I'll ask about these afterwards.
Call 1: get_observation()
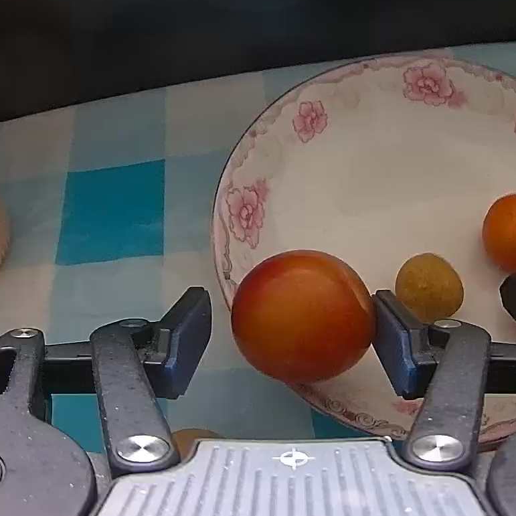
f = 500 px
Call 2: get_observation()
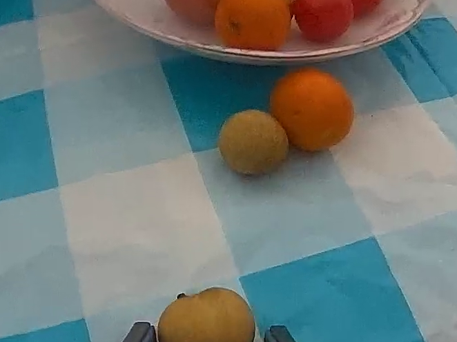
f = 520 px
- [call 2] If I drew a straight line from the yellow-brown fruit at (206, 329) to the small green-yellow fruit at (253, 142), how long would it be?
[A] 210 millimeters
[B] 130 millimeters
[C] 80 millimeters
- C
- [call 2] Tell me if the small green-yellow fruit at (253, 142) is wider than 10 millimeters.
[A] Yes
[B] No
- A
